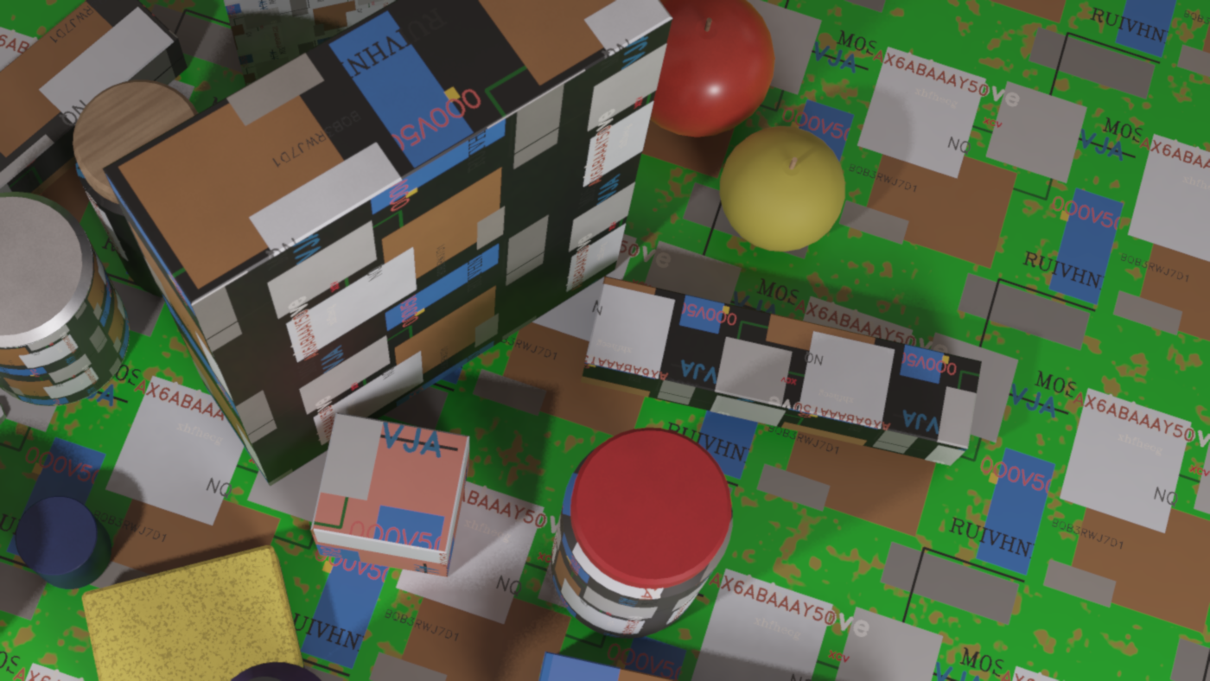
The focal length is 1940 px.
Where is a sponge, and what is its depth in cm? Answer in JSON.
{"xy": [194, 621], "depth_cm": 90.7}
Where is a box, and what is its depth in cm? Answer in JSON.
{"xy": [391, 494], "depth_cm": 90.2}
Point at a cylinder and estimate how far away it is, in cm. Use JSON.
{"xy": [63, 542], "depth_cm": 90.7}
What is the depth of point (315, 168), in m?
0.702
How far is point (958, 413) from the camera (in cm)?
95.9
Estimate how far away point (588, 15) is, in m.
0.727
